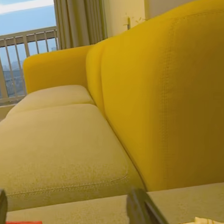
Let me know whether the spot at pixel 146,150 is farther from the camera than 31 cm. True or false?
True
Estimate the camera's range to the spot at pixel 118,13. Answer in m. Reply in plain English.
The camera is separated from the spot at pixel 118,13 by 2.45 m.
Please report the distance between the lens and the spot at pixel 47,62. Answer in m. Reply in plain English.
The z-distance from the camera to the spot at pixel 47,62 is 2.58 m.
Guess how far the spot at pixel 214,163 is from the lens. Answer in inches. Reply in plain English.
Seen from the camera, the spot at pixel 214,163 lies at a depth of 23 in.
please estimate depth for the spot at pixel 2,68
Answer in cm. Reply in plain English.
The camera sees the spot at pixel 2,68 at a depth of 343 cm.
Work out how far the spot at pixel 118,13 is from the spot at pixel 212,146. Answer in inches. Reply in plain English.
A straight line from the spot at pixel 118,13 to the spot at pixel 212,146 would be 80 in long.
